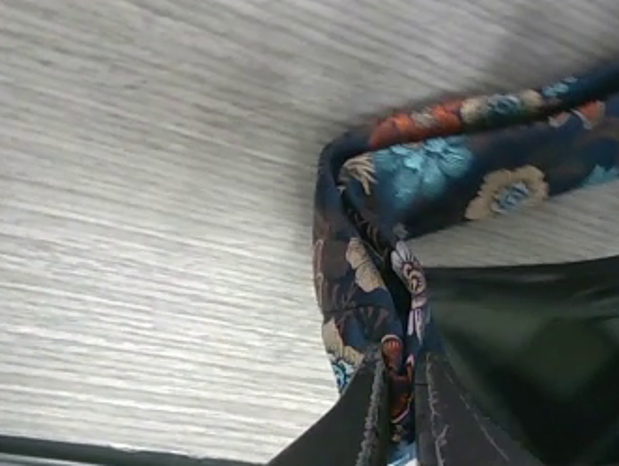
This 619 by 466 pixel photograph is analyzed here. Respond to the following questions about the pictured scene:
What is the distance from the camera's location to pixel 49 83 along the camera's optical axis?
0.186 metres

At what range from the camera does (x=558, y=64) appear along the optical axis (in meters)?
0.208

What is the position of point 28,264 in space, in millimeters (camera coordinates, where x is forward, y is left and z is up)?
(204, 72, -9)

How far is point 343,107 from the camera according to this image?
202mm

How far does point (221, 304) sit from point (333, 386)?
5.0 cm

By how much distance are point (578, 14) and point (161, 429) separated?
0.177 metres

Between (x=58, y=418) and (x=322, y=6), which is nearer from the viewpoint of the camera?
(x=322, y=6)

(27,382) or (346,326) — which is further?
(27,382)

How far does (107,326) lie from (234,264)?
3.9 cm

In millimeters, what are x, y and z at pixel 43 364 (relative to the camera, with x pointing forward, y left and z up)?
(218, 74, -37)

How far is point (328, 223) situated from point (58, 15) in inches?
3.04

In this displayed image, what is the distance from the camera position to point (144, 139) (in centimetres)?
19.6

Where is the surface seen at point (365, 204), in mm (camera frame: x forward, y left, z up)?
(191, -15, 7)

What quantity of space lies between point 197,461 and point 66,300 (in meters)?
0.071

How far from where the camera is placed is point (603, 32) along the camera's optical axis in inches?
8.12

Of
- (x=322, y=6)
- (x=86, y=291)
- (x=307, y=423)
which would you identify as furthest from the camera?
(x=307, y=423)

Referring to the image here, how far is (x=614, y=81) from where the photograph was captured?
0.210 meters

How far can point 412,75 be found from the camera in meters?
0.201

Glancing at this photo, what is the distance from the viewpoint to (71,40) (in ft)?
0.599

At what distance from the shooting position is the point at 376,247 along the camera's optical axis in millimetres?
175

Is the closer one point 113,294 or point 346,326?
point 346,326

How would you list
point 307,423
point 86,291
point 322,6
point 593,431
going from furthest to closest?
point 307,423 → point 86,291 → point 322,6 → point 593,431

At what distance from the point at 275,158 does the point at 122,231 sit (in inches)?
1.77
